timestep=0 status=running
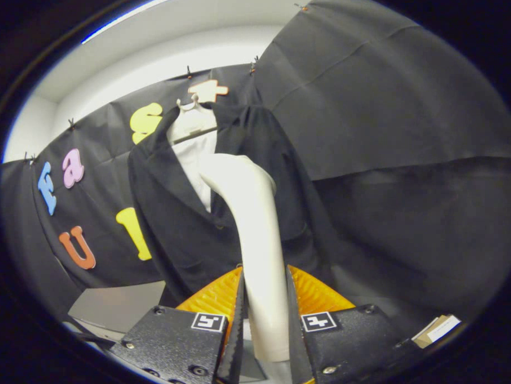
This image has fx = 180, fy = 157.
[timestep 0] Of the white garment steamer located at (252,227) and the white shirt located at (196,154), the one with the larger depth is the white shirt.
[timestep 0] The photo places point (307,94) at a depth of 51 cm.
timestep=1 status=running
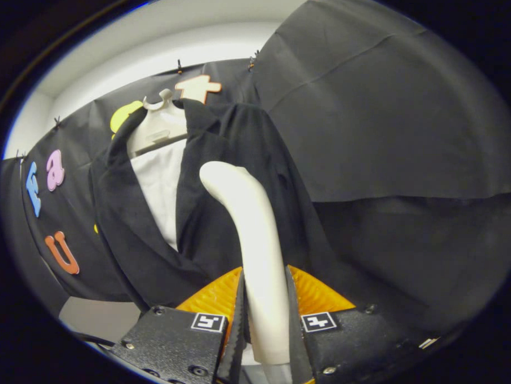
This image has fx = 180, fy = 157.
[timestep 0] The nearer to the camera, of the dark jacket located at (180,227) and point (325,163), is the dark jacket located at (180,227).
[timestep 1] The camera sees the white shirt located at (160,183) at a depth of 27 cm.
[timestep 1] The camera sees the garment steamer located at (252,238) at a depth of 13 cm.
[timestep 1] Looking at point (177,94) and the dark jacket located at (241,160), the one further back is point (177,94).
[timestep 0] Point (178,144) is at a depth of 39 cm.
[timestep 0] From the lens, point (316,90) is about 46 cm away.
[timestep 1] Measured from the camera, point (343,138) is 37 cm away.
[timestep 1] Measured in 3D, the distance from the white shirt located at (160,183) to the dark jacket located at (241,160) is 14 cm.
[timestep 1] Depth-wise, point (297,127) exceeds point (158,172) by 23 cm.
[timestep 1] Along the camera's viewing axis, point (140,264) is 25 cm out.
